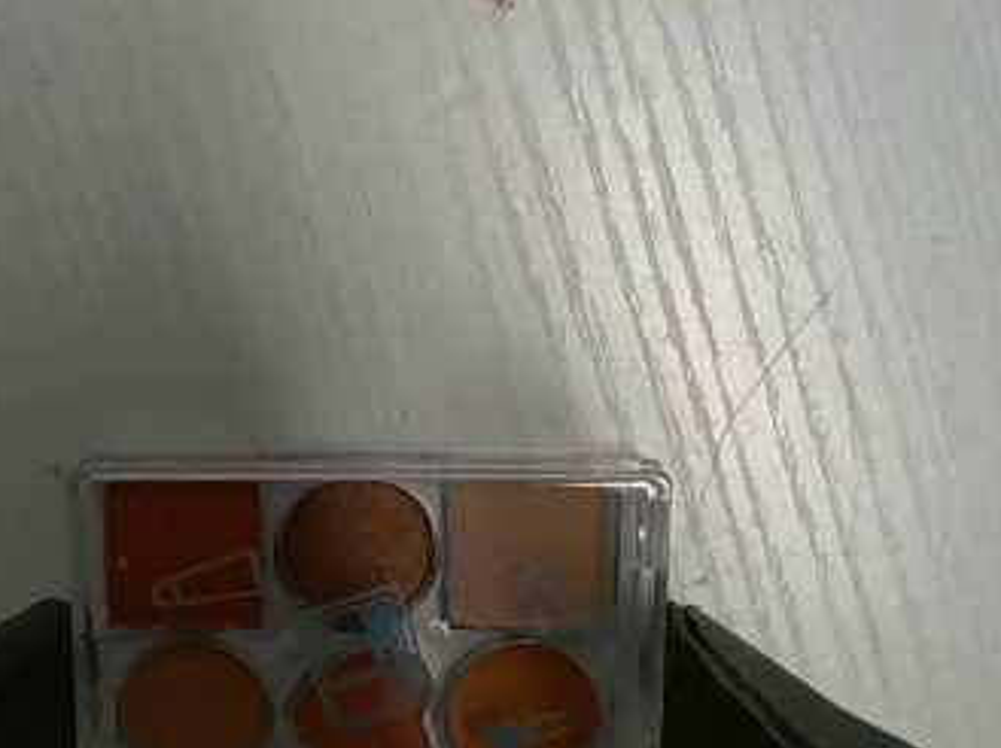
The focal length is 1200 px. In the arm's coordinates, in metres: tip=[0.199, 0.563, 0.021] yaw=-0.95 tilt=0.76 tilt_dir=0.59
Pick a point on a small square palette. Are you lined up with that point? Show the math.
Small square palette: at (366, 719)
Where the gripper would land if it went straight down: (370, 633)
Gap right in the image ≈ -0.001 m
Gap up in the image ≈ -0.008 m
Image right, in the arm's axes = (cos(yaw), sin(yaw)) = (cos(-0.95), sin(-0.95)) = (0.582, -0.813)
Image up, in the arm's axes = (-sin(yaw), cos(yaw)) = (0.813, 0.582)
Move = gap right × image right + gap up × image up = -0.001 × (0.582, -0.813) + (-0.008) × (0.813, 0.582) = (-0.007, -0.004) m
Target = tip + move = (0.199, 0.563) + (-0.007, -0.004) = (0.192, 0.559) m
Distance to move = √((-0.007)² + (-0.004)²) = 0.008 m
Lined up (within 0.02 m)? 0.008 < 0.02, so yes
